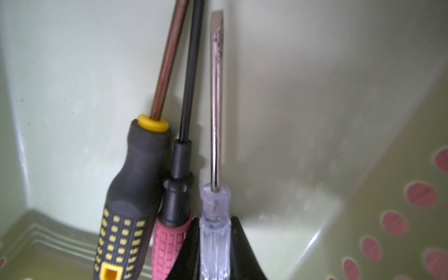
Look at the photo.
claw alignment to the screwdriver at <136, 189> (centimeters; count right and up as positive) = (-3.9, 3.4)
